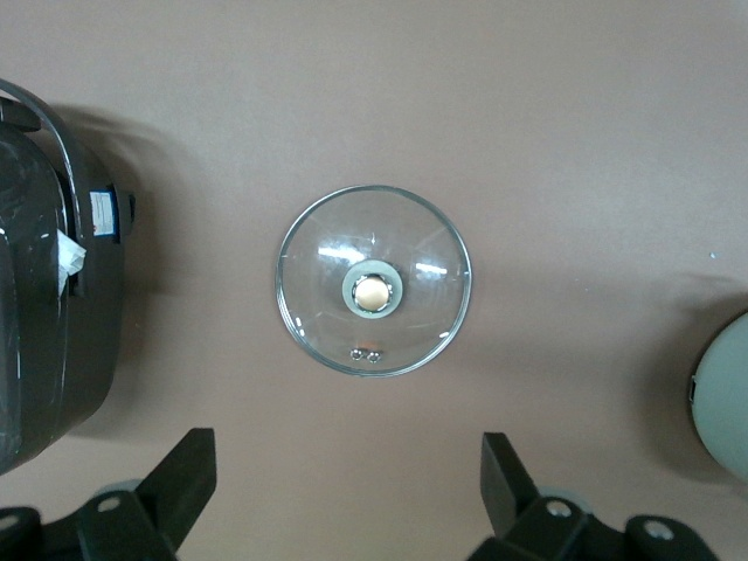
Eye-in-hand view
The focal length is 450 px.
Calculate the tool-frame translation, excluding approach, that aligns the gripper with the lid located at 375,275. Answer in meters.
The gripper should go 0.008 m to the right and 0.043 m up.
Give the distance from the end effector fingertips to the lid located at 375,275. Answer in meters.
Close to 0.355 m.
